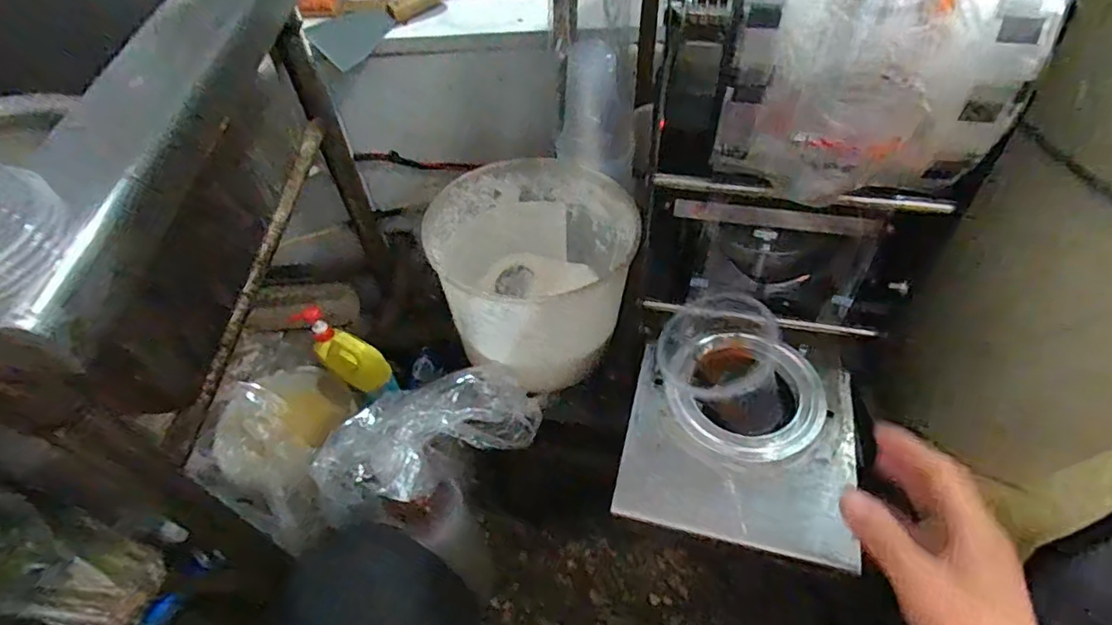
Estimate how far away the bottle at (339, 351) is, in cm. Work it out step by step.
Edge pixels: (293, 315), (396, 389)
Actual size ≈ 21.0 cm
Apparent size = √((396 − 293)² + (389 − 315)²) = 127 px
Focal length ≈ 570 px
Distance = focal length × actual size / apparent size = 570 × 21.0 / 127 = 94.3 cm
